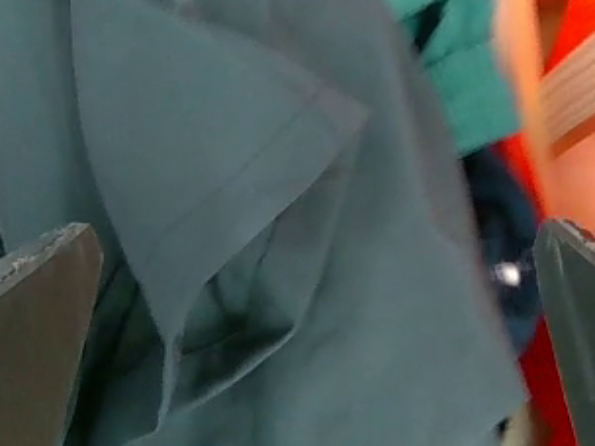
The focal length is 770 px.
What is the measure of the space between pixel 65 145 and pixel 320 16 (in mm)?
112

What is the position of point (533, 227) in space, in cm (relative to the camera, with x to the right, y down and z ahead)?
(10.9, 0.2, 35.3)

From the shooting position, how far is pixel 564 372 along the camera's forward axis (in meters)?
0.134

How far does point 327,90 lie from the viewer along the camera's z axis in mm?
262

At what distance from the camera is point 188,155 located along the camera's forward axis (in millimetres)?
247

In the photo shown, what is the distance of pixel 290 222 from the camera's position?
269 millimetres

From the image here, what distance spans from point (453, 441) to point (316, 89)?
5.46 inches

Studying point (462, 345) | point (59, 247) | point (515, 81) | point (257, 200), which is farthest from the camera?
point (515, 81)

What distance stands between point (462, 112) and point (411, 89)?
35 millimetres

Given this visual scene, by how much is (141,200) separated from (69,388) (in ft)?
0.369

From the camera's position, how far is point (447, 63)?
351 mm

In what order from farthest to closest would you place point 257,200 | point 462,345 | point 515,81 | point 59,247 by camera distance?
point 515,81 → point 462,345 → point 257,200 → point 59,247

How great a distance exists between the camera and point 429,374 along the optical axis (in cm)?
28.5

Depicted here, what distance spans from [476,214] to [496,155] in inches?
1.48

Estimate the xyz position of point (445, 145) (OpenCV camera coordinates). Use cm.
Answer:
(6.3, -3.3, 32.4)

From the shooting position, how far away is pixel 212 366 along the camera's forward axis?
277mm

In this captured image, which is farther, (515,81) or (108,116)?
(515,81)

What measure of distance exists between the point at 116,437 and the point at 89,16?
5.63 inches

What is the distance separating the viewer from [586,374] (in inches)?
4.85

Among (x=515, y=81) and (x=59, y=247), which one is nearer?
(x=59, y=247)

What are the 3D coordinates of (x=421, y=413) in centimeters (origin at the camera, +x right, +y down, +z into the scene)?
(4.5, 6.9, 28.4)

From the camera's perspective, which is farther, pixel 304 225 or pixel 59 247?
pixel 304 225

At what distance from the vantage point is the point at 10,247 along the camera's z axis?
25.4 cm
